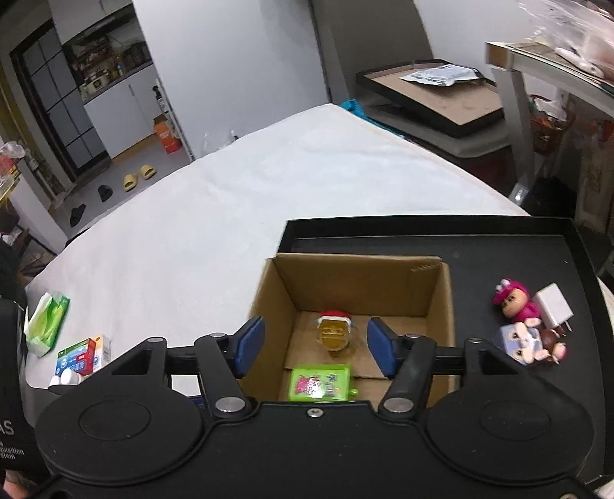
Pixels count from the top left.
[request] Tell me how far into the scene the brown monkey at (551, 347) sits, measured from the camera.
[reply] 19.9 centimeters
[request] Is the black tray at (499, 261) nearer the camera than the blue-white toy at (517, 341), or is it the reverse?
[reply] The blue-white toy
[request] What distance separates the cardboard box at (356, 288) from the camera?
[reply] 25.3 centimeters
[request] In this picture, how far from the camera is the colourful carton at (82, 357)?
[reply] 28.0 centimeters
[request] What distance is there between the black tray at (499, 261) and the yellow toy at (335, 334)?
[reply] 22.1 centimeters
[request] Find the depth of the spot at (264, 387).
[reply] 22.8 centimeters
